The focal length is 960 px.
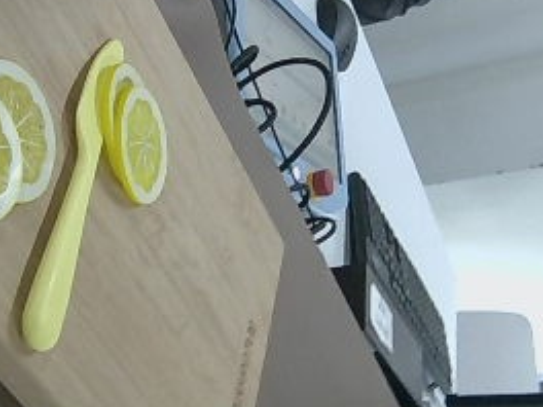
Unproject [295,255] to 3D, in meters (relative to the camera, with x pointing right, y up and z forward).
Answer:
(0.017, -0.039, 0.713)

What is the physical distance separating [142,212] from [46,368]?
4.58 inches

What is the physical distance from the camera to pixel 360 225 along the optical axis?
3.894ft

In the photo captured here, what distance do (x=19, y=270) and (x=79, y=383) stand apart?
0.194ft

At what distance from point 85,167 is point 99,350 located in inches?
3.17

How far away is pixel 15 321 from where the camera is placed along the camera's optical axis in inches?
14.25

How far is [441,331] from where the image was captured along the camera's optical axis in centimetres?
152.1

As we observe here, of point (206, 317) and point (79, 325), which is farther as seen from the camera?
point (206, 317)

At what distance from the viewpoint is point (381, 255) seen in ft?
4.068

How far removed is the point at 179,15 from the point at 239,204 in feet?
0.396

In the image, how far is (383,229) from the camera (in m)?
1.291

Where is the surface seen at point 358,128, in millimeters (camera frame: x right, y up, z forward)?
(120, 104, 1331)

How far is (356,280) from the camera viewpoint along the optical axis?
102.9cm

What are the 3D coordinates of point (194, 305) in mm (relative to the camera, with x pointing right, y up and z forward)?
(-41, -54, 510)

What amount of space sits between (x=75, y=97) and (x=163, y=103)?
90 mm

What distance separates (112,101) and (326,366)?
0.372 metres

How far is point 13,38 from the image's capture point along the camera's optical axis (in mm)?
391

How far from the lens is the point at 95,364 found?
16.17 inches

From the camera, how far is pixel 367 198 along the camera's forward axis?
1227mm
